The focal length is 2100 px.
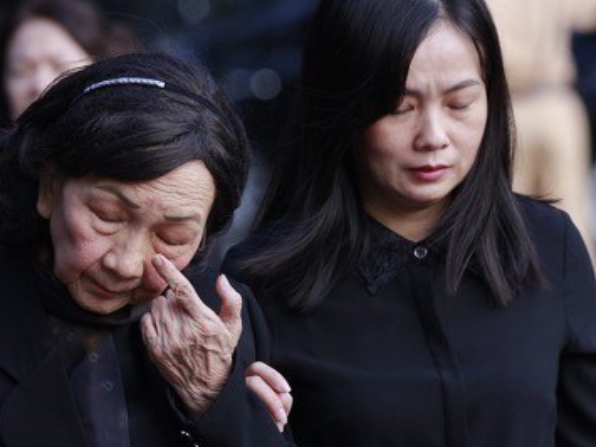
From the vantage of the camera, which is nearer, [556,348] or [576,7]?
[556,348]

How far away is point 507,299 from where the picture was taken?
336 centimetres

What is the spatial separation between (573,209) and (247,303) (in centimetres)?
521

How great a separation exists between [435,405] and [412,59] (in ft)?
1.85

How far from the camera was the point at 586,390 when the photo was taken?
11.3ft

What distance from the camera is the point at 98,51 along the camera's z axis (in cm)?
510

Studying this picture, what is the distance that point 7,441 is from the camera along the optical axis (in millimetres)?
2998

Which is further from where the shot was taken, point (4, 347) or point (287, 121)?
point (287, 121)

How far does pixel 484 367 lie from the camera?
3.30 meters

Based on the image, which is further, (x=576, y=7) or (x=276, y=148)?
(x=576, y=7)

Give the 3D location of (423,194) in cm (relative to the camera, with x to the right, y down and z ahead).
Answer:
(20, -5, 342)

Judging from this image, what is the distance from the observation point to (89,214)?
3098mm

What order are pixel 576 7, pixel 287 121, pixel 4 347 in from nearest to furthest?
pixel 4 347 < pixel 287 121 < pixel 576 7

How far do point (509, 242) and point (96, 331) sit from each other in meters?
0.72

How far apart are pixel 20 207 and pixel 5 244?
6 cm

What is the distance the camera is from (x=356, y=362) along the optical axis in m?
3.31

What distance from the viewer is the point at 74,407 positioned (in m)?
3.02

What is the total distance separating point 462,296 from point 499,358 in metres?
0.13

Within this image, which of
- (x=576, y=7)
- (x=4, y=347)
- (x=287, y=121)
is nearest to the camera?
(x=4, y=347)

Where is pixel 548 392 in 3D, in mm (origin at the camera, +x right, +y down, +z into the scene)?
(393, 266, 3341)

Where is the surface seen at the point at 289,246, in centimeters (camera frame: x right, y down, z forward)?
(-1, 4, 342)

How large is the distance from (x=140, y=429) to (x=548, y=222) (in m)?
0.85

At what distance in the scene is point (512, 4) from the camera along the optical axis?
840 cm
